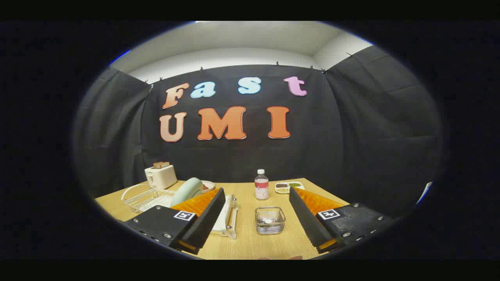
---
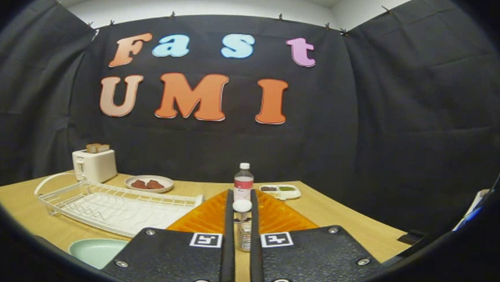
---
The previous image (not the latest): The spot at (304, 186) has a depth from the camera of 65.0 cm.
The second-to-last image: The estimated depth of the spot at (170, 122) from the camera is 85.9 cm.
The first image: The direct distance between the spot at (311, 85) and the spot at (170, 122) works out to 120.7 cm.
